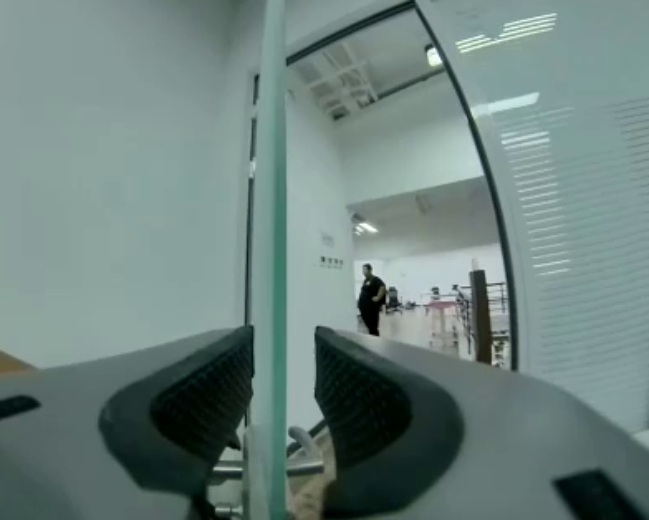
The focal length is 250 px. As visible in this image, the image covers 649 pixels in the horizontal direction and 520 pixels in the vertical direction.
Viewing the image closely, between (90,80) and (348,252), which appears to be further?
(348,252)

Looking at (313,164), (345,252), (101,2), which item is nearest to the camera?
(101,2)

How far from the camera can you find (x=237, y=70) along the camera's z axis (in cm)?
117.0

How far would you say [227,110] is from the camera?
46.00 inches

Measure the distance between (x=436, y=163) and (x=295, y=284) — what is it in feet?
5.89

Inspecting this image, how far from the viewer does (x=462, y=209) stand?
365.3 centimetres

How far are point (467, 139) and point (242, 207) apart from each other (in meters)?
2.27

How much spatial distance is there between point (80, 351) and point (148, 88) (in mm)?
1150

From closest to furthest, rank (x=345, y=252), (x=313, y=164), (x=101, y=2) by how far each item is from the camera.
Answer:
(x=101, y=2), (x=313, y=164), (x=345, y=252)

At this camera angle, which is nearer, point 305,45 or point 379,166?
point 305,45

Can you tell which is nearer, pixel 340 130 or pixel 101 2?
pixel 101 2

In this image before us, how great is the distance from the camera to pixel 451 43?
0.64 meters

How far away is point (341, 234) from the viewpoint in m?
2.60

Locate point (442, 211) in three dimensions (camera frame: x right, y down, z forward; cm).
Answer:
(186.9, -70.1, 378.5)

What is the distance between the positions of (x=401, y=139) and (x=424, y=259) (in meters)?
2.05

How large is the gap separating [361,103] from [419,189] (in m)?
1.25

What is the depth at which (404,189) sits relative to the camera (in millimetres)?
2451

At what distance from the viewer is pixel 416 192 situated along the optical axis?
2.43 m

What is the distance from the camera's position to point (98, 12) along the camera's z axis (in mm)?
477

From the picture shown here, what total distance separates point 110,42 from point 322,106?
2262mm

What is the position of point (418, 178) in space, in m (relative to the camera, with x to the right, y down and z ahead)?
(0.957, -0.784, 2.388)

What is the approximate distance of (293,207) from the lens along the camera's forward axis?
5.934ft

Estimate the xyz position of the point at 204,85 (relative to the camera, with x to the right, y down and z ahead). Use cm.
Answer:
(-67.2, -98.3, 108.9)
